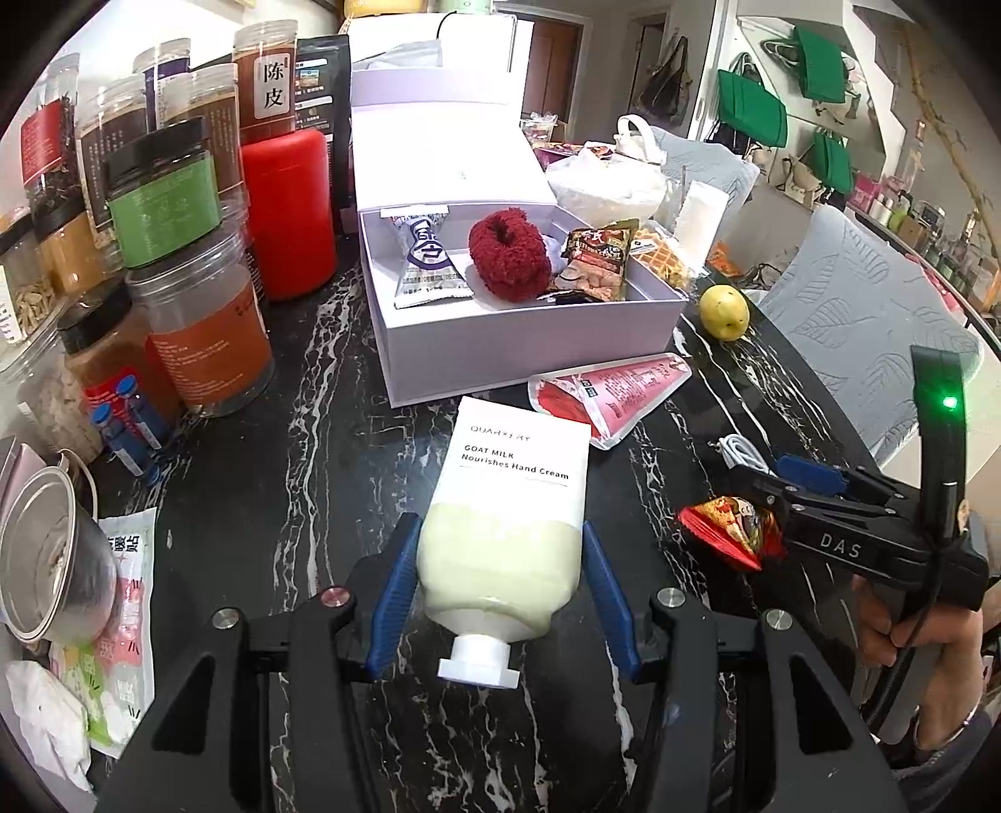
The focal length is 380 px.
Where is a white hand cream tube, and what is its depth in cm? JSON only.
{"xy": [508, 520], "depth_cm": 11.4}
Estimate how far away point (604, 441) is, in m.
0.222
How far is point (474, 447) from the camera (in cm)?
13.3
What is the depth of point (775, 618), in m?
0.060
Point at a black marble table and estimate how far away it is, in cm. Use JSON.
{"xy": [251, 501], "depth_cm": 17.7}
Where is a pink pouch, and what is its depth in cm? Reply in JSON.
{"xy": [610, 394], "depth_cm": 24.7}
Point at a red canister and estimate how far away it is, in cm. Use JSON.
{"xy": [288, 213], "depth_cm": 25.0}
